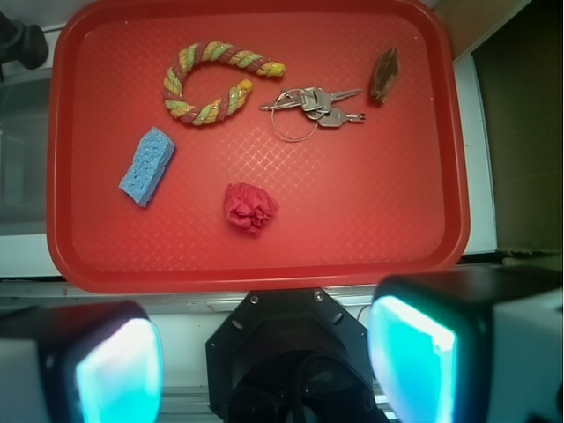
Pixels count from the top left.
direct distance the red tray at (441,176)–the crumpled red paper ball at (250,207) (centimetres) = 20.6
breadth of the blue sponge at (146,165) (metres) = 0.030
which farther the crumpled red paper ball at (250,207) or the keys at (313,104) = keys
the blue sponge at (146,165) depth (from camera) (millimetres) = 272
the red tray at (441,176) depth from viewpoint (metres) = 0.299
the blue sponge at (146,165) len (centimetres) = 6.8
